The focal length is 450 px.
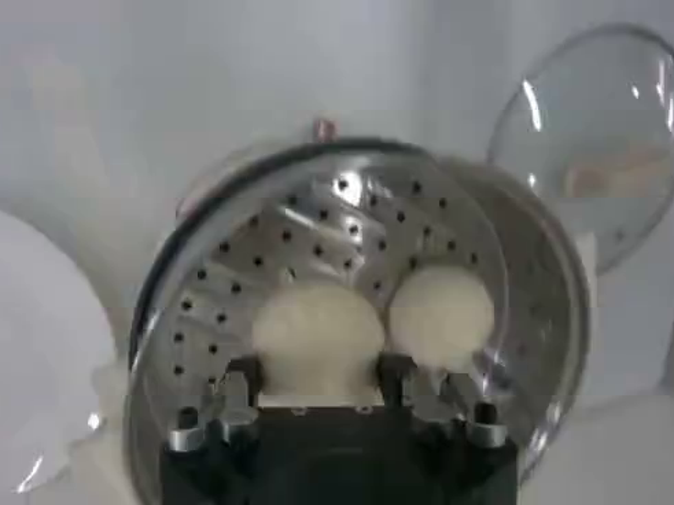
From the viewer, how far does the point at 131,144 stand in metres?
0.371

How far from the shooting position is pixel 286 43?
1.292 feet

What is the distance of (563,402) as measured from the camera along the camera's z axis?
0.322 m

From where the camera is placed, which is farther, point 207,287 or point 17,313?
point 17,313

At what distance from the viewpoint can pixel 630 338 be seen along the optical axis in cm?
66.9

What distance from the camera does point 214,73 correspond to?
379mm

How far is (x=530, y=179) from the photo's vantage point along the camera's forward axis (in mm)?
521

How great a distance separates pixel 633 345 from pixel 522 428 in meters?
0.443

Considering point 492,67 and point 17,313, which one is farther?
point 492,67

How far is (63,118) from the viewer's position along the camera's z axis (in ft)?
1.138

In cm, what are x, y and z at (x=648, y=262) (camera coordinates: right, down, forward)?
(41.8, 1.4, 63.5)

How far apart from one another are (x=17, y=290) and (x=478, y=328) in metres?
0.372

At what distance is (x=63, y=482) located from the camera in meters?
0.436

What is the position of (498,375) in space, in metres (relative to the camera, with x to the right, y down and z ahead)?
(0.129, 0.099, 0.370)

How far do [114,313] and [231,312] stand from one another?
18.2cm

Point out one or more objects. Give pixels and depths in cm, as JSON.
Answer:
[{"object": "baozi", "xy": [317, 334], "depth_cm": 19.8}]

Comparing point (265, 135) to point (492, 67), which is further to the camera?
point (492, 67)

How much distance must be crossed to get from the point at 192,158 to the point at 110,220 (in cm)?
9.2
